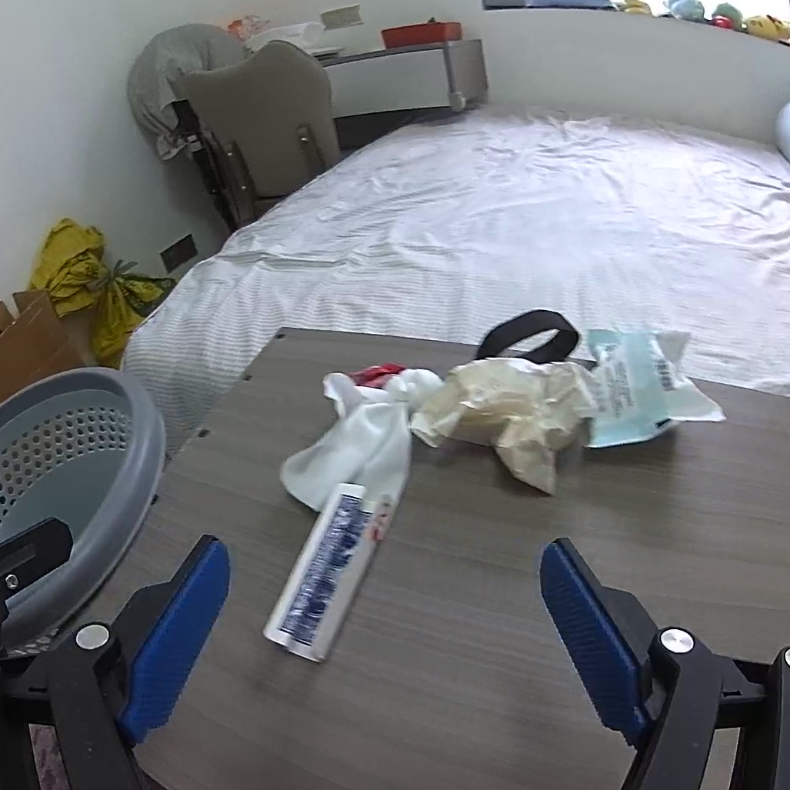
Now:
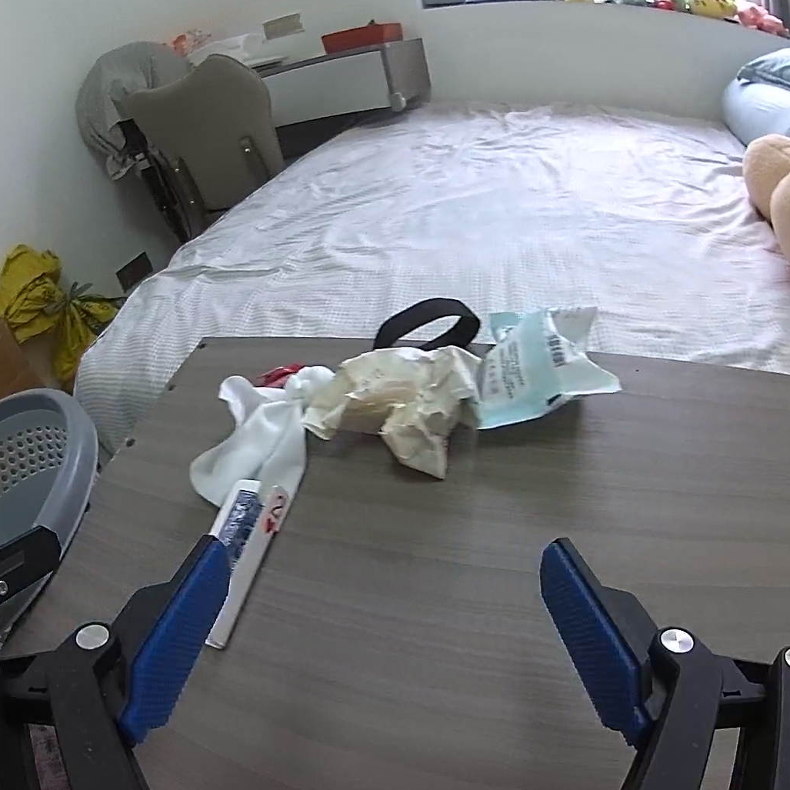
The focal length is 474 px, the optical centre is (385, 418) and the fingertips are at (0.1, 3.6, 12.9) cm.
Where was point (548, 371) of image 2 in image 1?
[656, 395]
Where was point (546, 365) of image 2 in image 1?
[655, 389]
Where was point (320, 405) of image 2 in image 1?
[429, 411]
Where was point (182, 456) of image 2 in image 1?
[263, 452]
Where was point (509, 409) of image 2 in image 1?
[617, 429]
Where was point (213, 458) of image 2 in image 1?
[308, 457]
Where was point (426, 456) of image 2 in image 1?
[540, 471]
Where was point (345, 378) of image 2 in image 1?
[456, 385]
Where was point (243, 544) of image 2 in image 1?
[347, 552]
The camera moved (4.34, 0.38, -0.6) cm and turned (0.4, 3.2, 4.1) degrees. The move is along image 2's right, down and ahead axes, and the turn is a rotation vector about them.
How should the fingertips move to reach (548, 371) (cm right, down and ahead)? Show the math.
In image 1: (656, 395)
Lens distortion: too large to triangulate
Depth by eye ≈ 22.6 cm
Right of the camera ≈ 8.1 cm
Down from the camera ≈ -2.3 cm
From the fingertips = (right, down, depth) - fingertips = (8.1, -2.3, 22.6) - (0.1, 3.6, 12.9) = (8.0, -5.9, 9.7) cm
Would the fingertips close on that exact spot? no
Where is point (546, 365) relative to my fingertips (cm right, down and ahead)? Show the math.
In image 1: (655, 389)
Lens distortion: too large to triangulate
Depth by eye ≈ 22.8 cm
Right of the camera ≈ 8.1 cm
Down from the camera ≈ -2.6 cm
From the fingertips = (right, down, depth) - fingertips = (8.1, -2.6, 22.8) - (0.1, 3.6, 12.9) = (8.0, -6.2, 9.9) cm
Would the fingertips close on that exact spot? no
